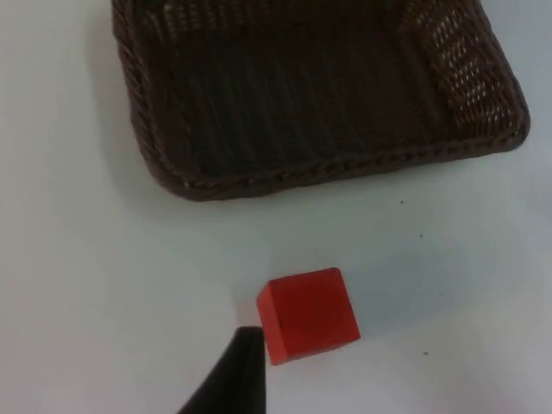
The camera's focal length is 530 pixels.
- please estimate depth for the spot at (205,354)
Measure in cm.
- 35.4 cm
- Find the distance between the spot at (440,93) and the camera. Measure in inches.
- 18.3 in
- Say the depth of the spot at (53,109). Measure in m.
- 0.404 m
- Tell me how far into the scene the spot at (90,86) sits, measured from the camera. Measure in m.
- 0.418 m
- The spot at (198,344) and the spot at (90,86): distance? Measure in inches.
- 8.6 in
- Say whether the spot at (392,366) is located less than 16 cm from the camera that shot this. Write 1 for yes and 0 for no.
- 0
